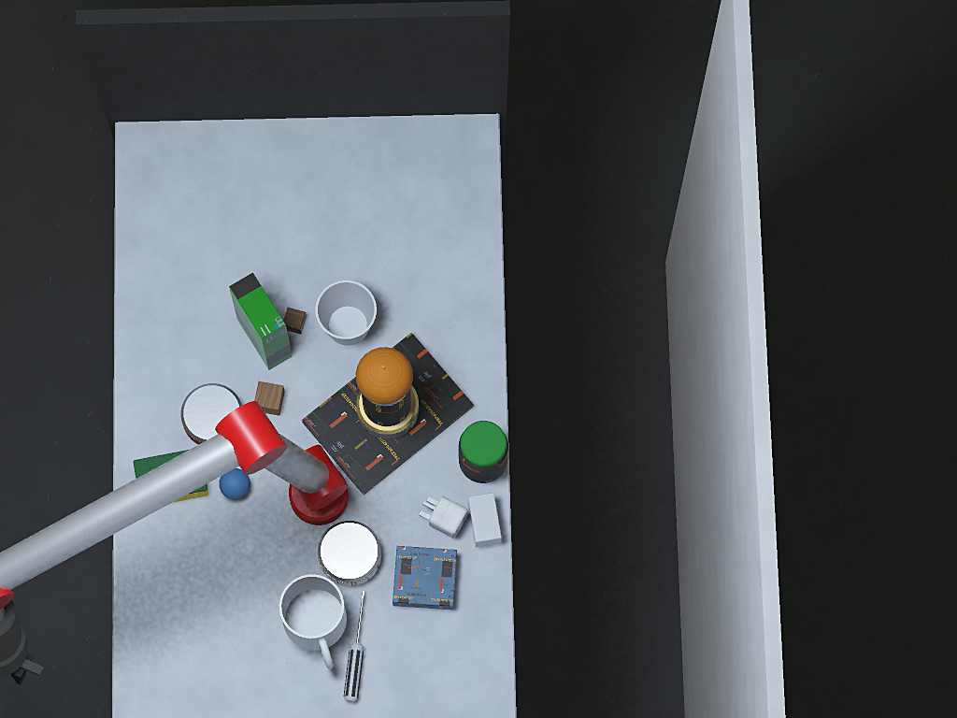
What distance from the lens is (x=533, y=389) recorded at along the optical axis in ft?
16.919

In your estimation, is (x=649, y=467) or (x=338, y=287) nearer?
(x=338, y=287)

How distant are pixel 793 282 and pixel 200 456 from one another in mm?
1689

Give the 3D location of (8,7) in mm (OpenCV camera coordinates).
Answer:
(-798, -596, 5328)

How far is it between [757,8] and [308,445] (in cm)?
144.1

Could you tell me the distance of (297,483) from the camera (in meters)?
4.040

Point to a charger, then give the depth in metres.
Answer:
[445, 515], 4.235 metres

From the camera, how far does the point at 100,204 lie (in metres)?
5.237

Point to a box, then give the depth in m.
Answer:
[261,321], 4.175 m

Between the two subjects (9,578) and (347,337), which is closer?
(9,578)

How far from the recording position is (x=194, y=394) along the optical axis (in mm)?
4282

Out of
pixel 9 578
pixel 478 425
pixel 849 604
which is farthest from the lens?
pixel 849 604

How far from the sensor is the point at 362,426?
4294mm

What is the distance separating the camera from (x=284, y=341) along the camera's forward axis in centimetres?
424.4

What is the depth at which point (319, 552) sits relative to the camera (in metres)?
4.228

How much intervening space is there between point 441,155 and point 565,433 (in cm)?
85.6

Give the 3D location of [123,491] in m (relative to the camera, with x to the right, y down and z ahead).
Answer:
(-0.429, 0.160, 3.795)

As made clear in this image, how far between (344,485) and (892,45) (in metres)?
1.619

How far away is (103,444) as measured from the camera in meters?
5.129
